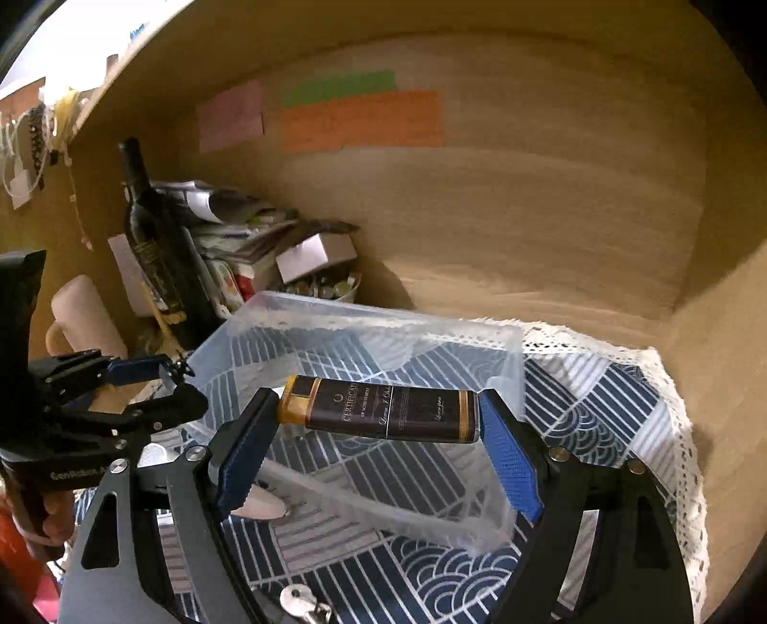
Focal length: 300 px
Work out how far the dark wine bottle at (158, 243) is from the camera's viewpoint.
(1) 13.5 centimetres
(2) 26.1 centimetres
(2) 26.1 centimetres
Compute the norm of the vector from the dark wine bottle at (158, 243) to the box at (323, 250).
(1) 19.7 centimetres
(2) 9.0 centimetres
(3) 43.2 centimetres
(1) 19.7 centimetres
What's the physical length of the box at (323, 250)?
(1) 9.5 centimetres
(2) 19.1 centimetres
(1) 9.5 centimetres
